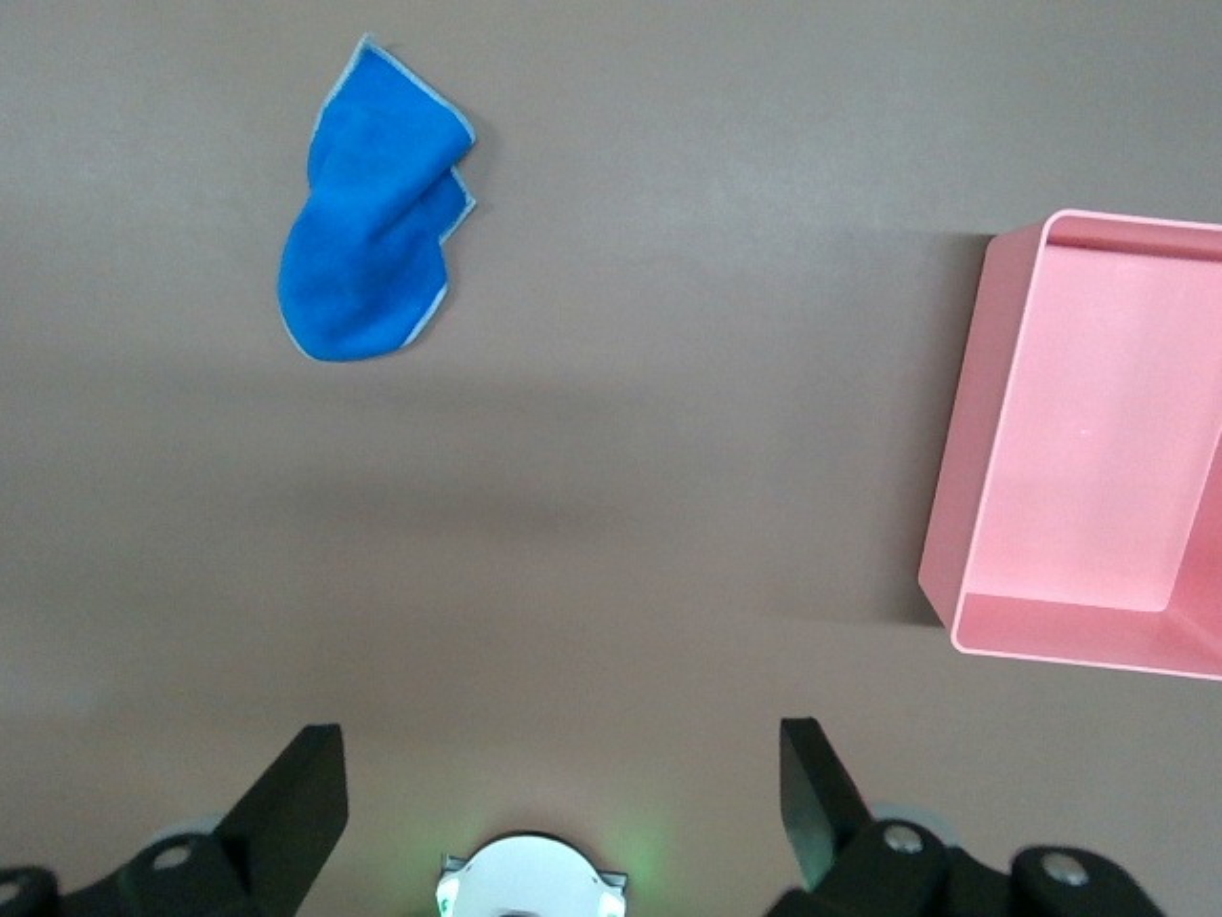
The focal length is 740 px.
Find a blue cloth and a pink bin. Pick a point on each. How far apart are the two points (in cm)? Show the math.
Blue cloth: at (373, 239), depth ≈ 55.0 cm
Pink bin: at (953, 480), depth ≈ 58.6 cm
Offset across the image ≈ 48.5 cm
Depth offset = 58.6 − 55.0 = 3.6 cm
Straight-line distance = √(offset across the image² + depth offset²) = √(48.5² + 3.6²) = 48.6 cm
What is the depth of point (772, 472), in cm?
63.3
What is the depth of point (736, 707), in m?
0.69
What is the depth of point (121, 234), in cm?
61.0
